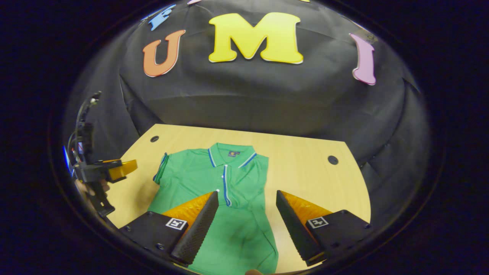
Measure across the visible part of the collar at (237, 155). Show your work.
Real size ≈ 16.6 cm
Edges: (208, 154), (254, 156)
Size in pixels = √((254 - 208)² + (156 - 154)²) = 46 px
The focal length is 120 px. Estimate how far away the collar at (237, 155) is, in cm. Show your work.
Distance = focal length × real size / size in pixels = 120 × 16.6 / 46 = 43.3 cm
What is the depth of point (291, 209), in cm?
9.4
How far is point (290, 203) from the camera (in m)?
0.107
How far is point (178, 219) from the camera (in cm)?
6.7
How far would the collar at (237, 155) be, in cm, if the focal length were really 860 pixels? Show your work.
Distance = focal length × real size / size in pixels = 860 × 16.6 / 46 = 310.3 cm
